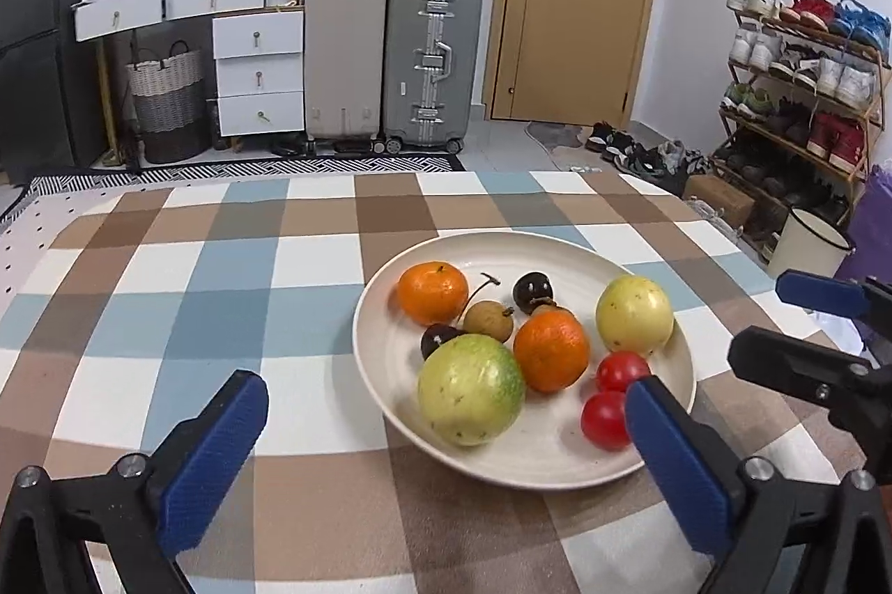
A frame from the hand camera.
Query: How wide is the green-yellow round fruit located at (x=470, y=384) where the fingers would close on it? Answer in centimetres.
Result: approx. 5.4 centimetres
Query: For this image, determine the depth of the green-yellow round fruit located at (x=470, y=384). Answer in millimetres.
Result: approx. 199 millimetres
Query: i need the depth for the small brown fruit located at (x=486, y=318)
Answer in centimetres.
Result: approx. 27.2 centimetres
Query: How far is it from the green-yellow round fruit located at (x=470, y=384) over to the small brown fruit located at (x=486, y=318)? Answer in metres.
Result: approx. 0.078 metres
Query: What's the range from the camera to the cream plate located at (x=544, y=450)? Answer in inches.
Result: approx. 8.8 inches
